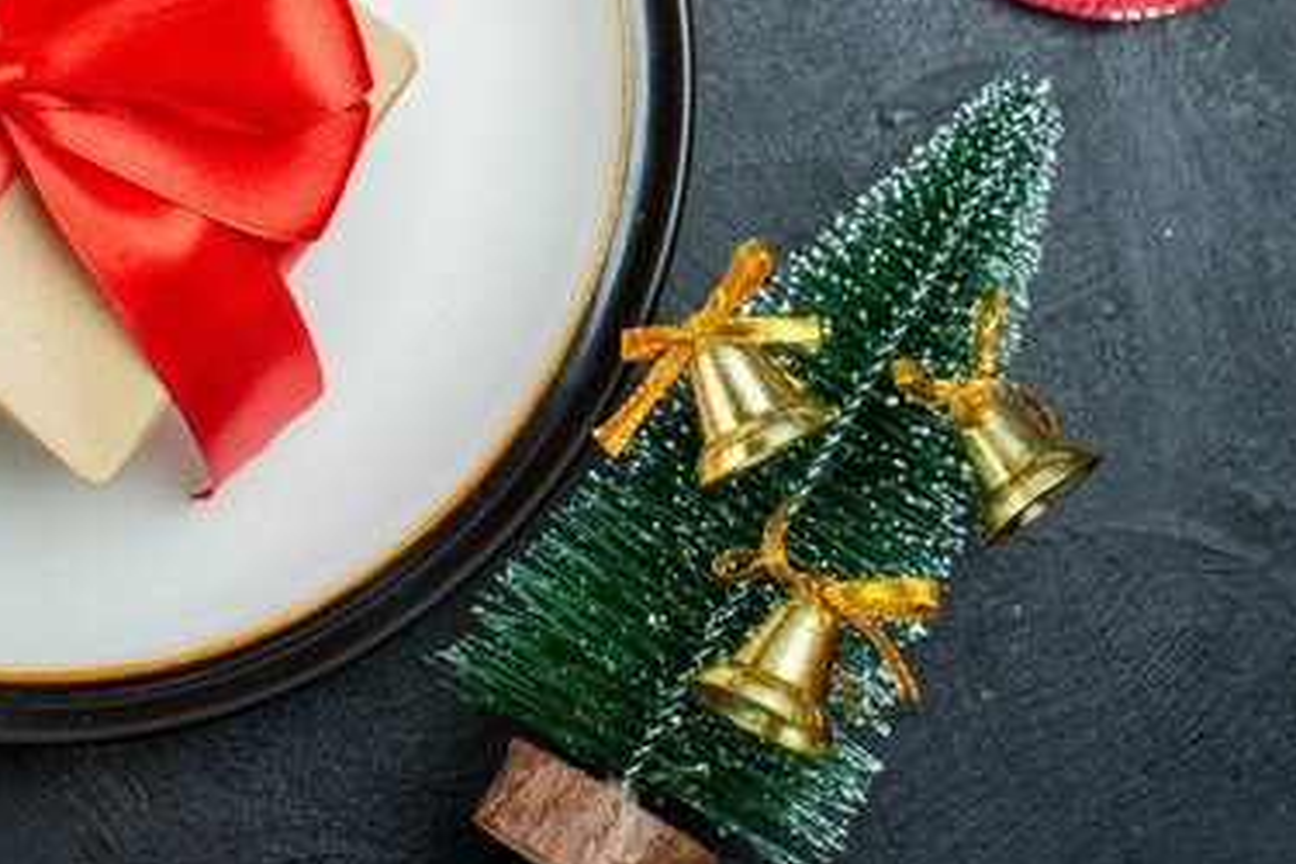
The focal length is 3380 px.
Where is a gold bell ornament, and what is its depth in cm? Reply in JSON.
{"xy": [806, 644], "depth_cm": 64.9}
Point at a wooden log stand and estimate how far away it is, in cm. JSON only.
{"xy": [596, 841], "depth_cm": 67.5}
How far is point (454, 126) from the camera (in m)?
0.72
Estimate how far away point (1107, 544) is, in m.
0.78
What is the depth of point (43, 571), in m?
0.71
